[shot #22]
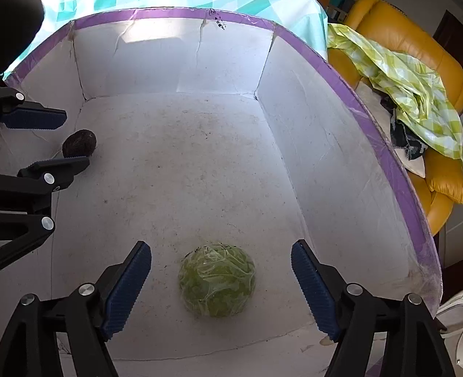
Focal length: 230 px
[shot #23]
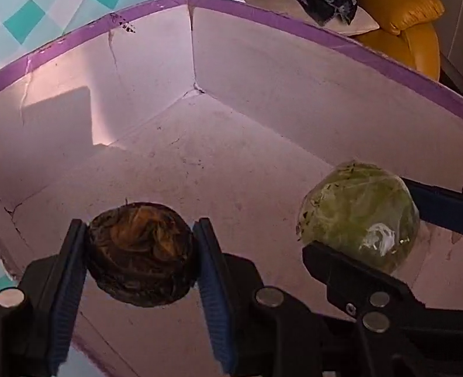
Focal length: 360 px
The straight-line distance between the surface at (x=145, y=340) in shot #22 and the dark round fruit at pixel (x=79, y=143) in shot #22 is 18.2 cm.
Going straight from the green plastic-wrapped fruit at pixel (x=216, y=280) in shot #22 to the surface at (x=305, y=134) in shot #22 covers 15.7 cm.
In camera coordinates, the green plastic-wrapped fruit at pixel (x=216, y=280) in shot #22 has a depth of 13.8 cm.
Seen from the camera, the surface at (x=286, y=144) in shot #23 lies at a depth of 34.3 cm.
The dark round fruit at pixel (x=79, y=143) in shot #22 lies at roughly 17.6 cm from the camera.
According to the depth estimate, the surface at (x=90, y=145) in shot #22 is 18.5 cm from the camera.
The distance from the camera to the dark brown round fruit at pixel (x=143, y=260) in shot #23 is 10.4 cm.
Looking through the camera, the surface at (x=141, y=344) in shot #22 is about 12.9 cm away.
